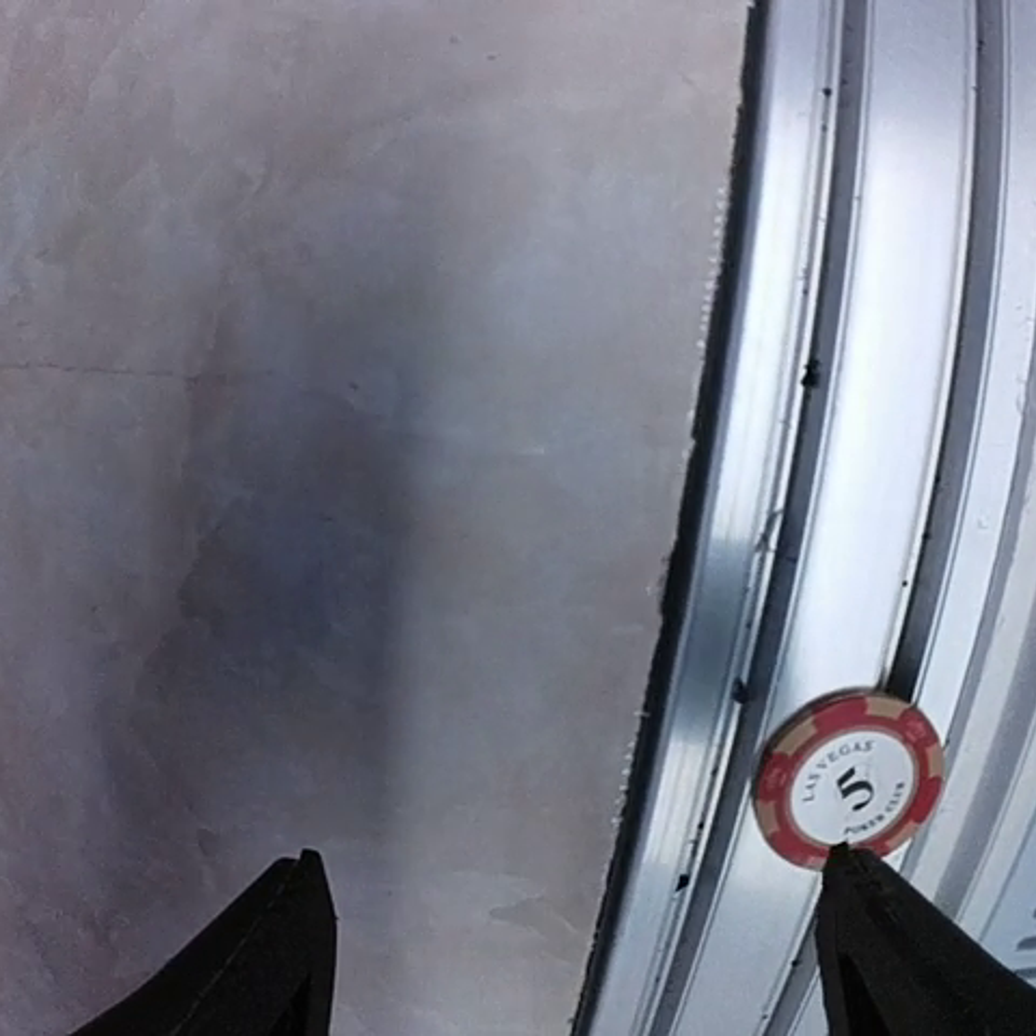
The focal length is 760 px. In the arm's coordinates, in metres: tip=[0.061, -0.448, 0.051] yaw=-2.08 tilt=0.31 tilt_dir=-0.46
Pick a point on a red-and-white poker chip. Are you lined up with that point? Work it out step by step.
Red-and-white poker chip: at (851, 771)
Spot straight below the gripper: (573, 756)
Error right in the picture ~ 0.054 m
Error up in the picture ~ -0.006 m
Picture right, in the arm's axes = (cos(yaw), sin(yaw)) = (cos(-2.08), sin(-2.08)) = (-0.487, -0.873)
Picture up, in the arm's axes = (-sin(yaw), cos(yaw)) = (0.873, -0.487)
Move = error right * picture right + error up * picture up = 0.054 * (-0.487, -0.873) + (-0.006) * (0.873, -0.487) = (-0.032, -0.044) m
New position = tip + move = (0.061, -0.448) + (-0.032, -0.044) = (0.029, -0.492) m
Distance to move = sqrt((-0.032)**2 + (-0.044)**2) = 0.054 m
Lined up (within 0.02 m)? 0.054 >= 0.02, so no
